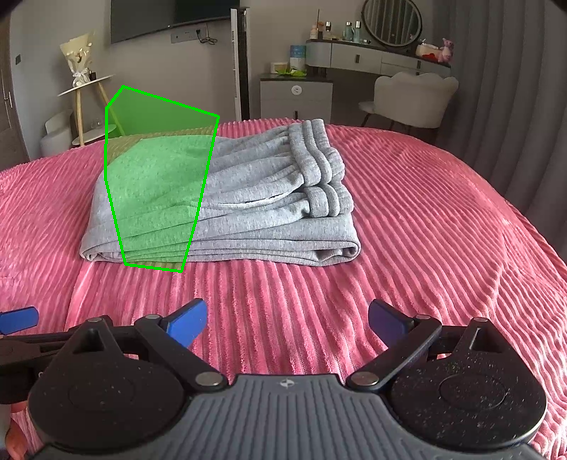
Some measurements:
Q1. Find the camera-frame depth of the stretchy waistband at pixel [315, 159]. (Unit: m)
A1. The camera is 0.287 m from the stretchy waistband at pixel [315, 159].

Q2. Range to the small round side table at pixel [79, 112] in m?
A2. It's 1.249 m away.

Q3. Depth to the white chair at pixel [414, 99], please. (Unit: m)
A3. Its depth is about 1.082 m.

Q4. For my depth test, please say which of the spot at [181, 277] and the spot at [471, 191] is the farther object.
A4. The spot at [471, 191].

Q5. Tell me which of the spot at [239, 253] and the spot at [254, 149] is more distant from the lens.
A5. Farther: the spot at [254, 149]

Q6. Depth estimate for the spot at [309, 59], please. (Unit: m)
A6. The spot at [309, 59] sits about 1.313 m away.

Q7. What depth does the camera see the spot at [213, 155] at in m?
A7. It's about 0.368 m away.

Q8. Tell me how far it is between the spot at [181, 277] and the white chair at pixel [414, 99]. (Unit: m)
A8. I get 1.350 m.

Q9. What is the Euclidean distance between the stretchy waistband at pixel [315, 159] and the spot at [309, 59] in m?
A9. Estimated: 1.441 m.

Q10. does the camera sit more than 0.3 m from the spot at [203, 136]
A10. yes

